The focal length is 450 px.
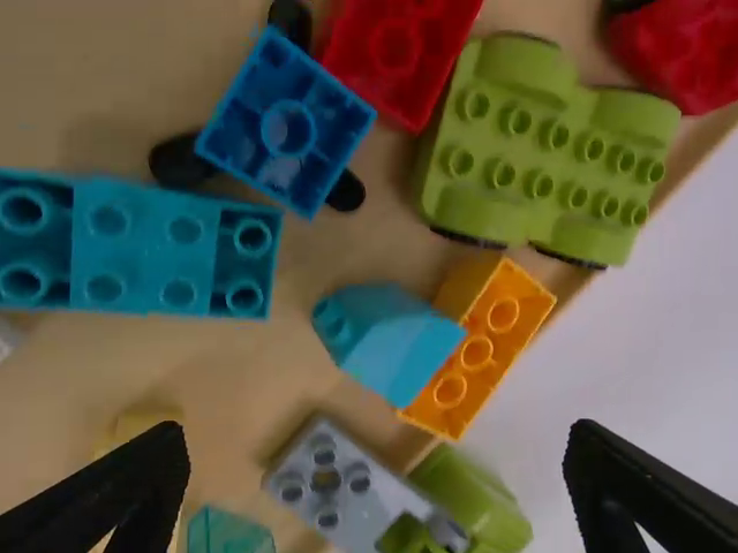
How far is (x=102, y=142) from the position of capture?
121 millimetres

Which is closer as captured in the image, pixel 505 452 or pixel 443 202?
pixel 443 202

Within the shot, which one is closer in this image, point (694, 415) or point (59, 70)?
point (59, 70)

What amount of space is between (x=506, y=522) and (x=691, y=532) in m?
0.138

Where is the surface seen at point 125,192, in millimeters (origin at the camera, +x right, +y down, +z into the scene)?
(-62, -21, 109)

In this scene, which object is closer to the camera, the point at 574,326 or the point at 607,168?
the point at 607,168

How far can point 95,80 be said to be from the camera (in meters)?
0.117

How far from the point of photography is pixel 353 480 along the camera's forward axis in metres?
0.161

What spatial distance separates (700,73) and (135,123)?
18.3 centimetres

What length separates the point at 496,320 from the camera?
16.0cm

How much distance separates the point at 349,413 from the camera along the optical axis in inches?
6.96

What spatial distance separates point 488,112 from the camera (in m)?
0.130

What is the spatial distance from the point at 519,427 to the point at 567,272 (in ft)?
0.268

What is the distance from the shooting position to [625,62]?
162 millimetres

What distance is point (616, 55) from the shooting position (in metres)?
0.163

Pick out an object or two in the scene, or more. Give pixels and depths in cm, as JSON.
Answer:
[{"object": "orange brick", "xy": [496, 334], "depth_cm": 16.4}, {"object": "light-blue sloped block", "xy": [392, 339], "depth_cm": 13.5}]

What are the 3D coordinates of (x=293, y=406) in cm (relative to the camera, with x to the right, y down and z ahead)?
(-3.2, 4.7, 16.7)
